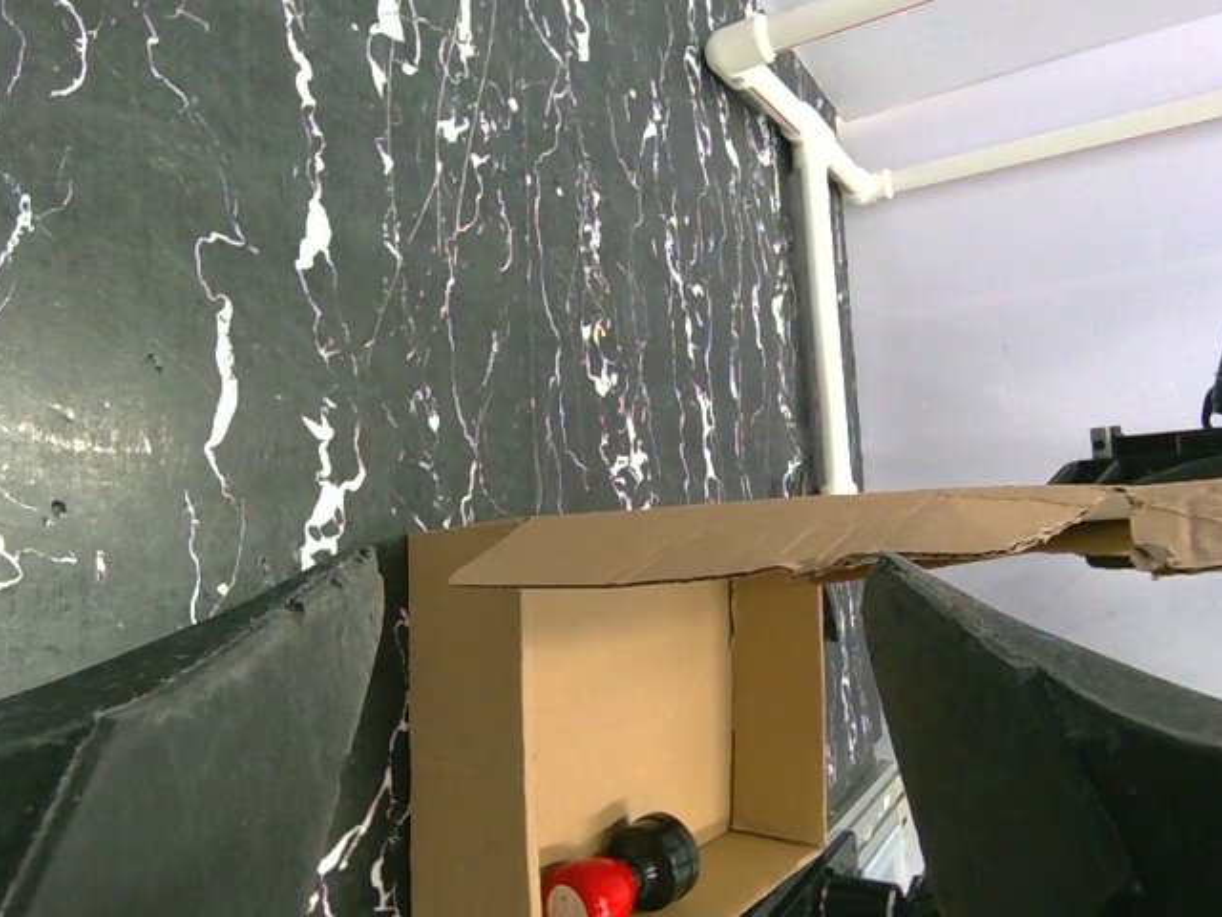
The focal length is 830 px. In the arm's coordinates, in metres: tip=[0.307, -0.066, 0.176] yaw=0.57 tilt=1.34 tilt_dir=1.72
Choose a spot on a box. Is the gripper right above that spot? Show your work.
Box: at (621, 702)
Where the gripper would land: (125, 593)
Error right in the image ≈ 0.253 m
Error up in the image ≈ -0.041 m
Image right, in the arm's axes = (cos(yaw), sin(yaw)) = (cos(0.57), sin(0.57)) = (0.842, 0.540)
Image up, in the arm's axes = (-sin(yaw), cos(yaw)) = (-0.540, 0.842)
Move = error right × image right + error up × image up = 0.253 × (0.842, 0.540) + (-0.041) × (-0.540, 0.842) = (0.235, 0.102) m
New position = tip + move = (0.307, -0.066) + (0.235, 0.102) = (0.542, 0.036) m
Distance to move = √(0.235² + 0.102²) = 0.256 m
Lined up (within 0.02 m)? 0.256 ≥ 0.02, so no
